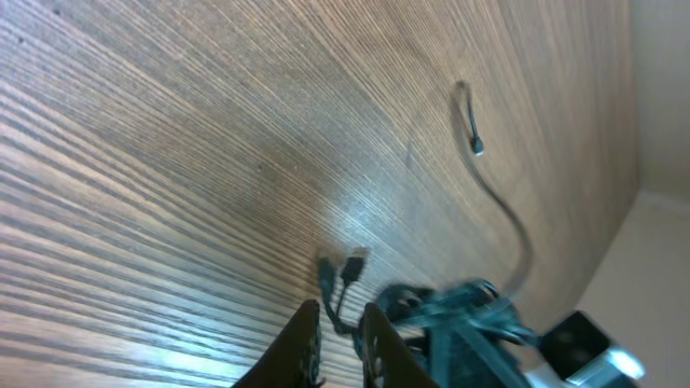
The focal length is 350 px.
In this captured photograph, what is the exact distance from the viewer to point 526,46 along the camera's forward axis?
0.359 meters

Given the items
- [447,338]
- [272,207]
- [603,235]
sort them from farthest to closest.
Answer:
[603,235]
[272,207]
[447,338]

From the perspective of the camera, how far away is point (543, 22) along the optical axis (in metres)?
0.363

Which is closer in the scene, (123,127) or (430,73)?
(123,127)

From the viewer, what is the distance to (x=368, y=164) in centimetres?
27.7

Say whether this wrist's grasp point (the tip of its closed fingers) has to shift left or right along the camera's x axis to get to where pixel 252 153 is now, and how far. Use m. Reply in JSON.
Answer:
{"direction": "left", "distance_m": 0.057}

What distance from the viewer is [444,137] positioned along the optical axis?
1.065 ft

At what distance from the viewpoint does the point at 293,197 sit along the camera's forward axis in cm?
24.5

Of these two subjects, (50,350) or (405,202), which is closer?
(50,350)

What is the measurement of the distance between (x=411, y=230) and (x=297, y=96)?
17.8cm

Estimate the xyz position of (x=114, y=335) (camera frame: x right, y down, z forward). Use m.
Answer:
(-0.134, 0.082, 0.201)

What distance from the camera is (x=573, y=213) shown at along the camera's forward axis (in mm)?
600

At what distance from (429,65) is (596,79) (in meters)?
0.356

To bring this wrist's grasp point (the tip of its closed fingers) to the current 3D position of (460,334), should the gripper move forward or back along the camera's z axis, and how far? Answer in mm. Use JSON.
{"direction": "forward", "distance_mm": 111}

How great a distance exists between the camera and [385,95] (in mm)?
266

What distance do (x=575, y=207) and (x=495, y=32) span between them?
416 millimetres

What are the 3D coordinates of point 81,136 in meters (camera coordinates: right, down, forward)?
(-0.124, -0.028, 0.163)

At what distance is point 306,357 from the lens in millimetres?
65

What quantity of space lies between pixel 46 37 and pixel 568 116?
539mm

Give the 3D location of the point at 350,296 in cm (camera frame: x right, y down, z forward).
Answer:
(0.5, 9.2, 31.6)

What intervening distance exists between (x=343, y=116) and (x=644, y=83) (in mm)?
618

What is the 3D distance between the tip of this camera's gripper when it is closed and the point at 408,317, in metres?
0.129

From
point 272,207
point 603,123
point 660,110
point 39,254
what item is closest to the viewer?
point 39,254

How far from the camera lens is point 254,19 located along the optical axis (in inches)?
7.58

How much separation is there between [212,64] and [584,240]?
764 millimetres

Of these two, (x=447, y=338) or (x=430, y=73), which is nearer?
(x=447, y=338)

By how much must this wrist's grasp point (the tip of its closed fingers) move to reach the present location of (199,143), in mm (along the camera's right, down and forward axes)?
(-81, -62, 101)
